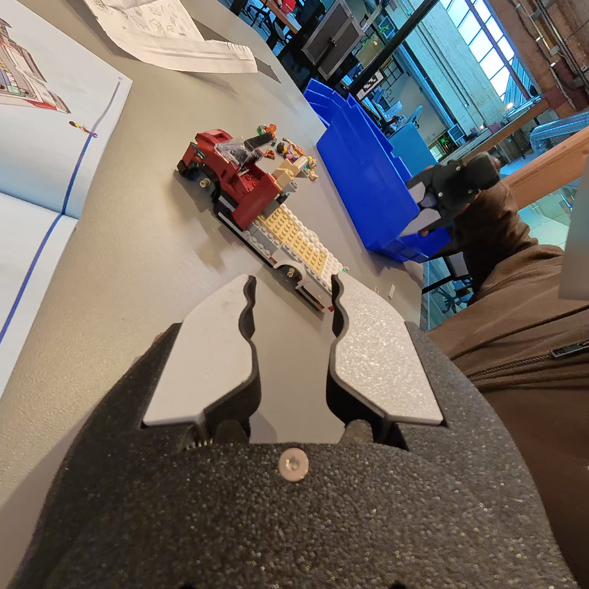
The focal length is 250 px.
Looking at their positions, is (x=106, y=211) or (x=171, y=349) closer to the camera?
(x=171, y=349)

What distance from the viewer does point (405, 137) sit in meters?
0.863

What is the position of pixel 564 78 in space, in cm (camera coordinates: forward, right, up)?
(387.8, 423.5, 338.8)

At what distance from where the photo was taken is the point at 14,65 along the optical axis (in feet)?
0.436

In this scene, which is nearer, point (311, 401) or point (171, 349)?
point (171, 349)

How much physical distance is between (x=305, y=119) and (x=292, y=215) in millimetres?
437

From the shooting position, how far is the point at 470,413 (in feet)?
0.204

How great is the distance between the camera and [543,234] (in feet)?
12.419

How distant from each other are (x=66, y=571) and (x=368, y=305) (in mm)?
97

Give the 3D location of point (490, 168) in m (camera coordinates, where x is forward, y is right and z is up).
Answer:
(0.311, 0.245, 0.159)

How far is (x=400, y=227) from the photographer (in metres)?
0.394

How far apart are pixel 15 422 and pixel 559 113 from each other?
678.4 centimetres

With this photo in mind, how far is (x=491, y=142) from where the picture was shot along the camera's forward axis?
4608 mm

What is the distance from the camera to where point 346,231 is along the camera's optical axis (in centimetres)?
41.0

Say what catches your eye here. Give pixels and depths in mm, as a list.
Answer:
- brick truck (255,209): 200 mm
- table (132,254): 148 mm

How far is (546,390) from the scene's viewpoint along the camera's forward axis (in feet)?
0.766

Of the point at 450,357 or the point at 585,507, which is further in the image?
the point at 450,357

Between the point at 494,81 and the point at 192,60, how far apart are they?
7.292m
